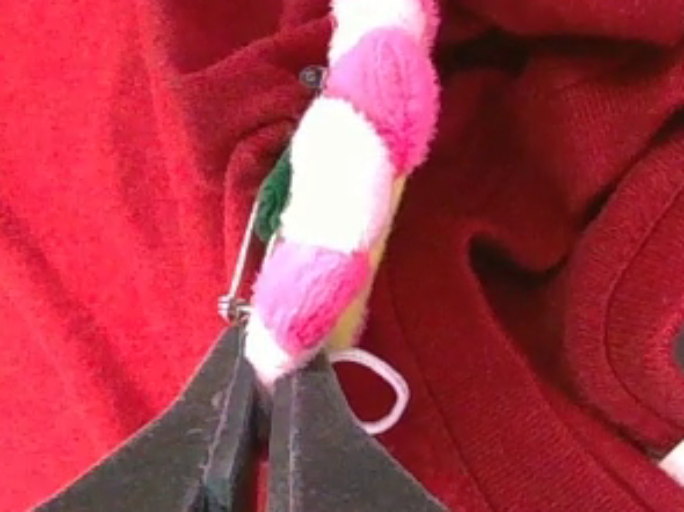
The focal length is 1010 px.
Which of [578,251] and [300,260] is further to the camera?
[578,251]

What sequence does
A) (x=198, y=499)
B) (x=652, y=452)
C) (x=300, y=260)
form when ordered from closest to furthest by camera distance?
(x=198, y=499)
(x=300, y=260)
(x=652, y=452)

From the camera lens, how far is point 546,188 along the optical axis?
16.2 cm

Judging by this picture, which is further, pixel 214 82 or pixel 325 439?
pixel 214 82

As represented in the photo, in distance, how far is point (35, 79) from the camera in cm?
28.6

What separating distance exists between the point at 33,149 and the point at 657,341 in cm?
19.7

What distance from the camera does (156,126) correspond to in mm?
247

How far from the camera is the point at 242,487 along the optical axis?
9.2 cm

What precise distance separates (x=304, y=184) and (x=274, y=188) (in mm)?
16

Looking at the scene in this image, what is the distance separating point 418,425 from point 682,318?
45 millimetres

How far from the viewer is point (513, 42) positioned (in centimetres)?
16.7

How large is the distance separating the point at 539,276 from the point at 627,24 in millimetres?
42

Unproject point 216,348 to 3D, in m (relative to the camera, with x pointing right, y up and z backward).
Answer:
(-0.017, -0.012, -0.133)

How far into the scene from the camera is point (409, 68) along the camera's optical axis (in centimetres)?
12.1

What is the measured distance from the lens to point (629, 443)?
0.492ft

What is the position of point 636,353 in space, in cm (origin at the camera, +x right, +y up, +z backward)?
(4.2, -1.4, -14.5)

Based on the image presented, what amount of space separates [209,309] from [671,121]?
0.112 meters

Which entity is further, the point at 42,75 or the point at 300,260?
the point at 42,75

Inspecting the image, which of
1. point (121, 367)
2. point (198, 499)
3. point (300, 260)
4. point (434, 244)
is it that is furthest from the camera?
point (121, 367)

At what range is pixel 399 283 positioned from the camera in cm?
17.1

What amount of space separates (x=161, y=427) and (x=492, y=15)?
89 mm

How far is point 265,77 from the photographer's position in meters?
0.154

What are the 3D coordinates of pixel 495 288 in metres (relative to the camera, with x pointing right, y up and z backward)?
(0.026, -0.005, -0.171)
